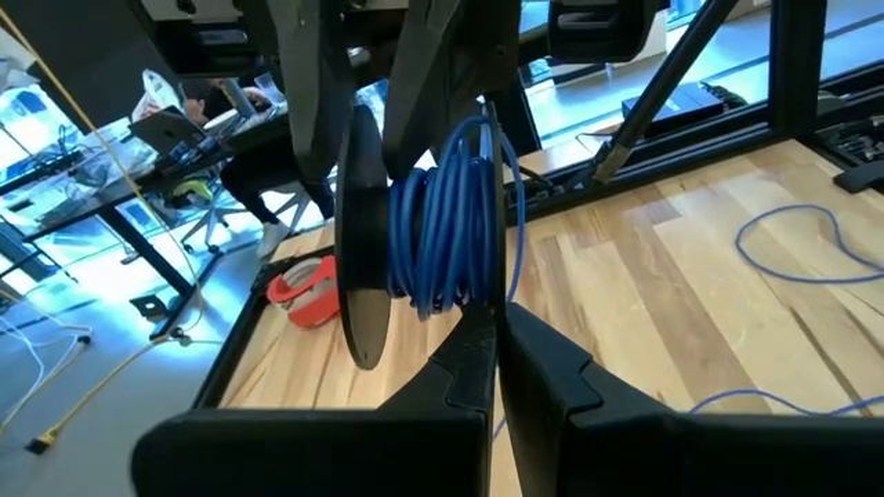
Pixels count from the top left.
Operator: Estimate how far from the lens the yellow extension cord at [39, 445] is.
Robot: Somewhere near 84.6 inches.
